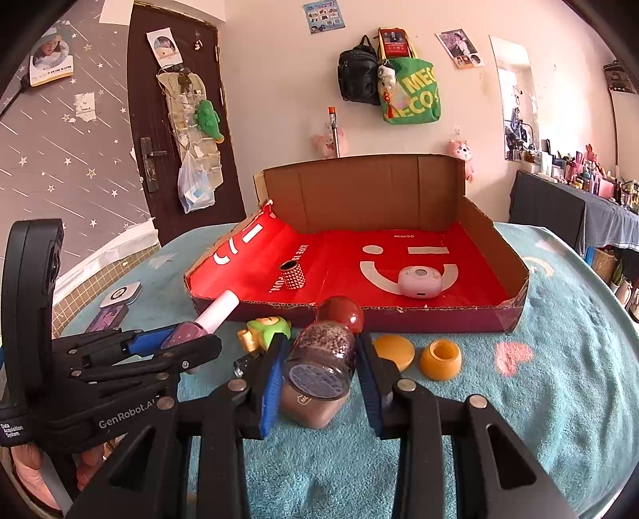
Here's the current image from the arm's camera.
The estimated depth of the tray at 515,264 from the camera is 0.176 metres.
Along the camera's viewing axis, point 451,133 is 1.085 metres out.
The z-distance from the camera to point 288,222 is 0.468 metres.
